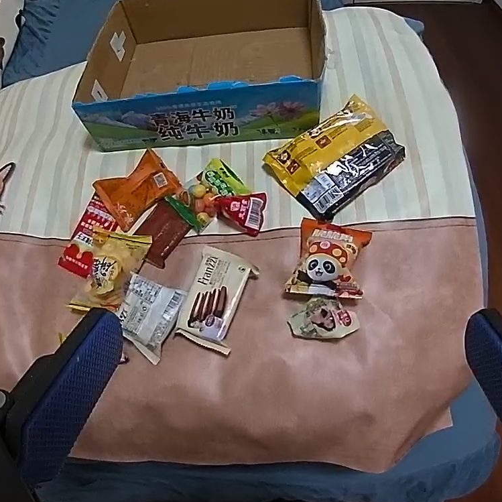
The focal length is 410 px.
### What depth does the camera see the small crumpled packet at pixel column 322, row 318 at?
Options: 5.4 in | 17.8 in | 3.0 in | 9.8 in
17.8 in

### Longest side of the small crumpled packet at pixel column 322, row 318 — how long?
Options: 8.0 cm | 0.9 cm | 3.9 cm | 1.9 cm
8.0 cm

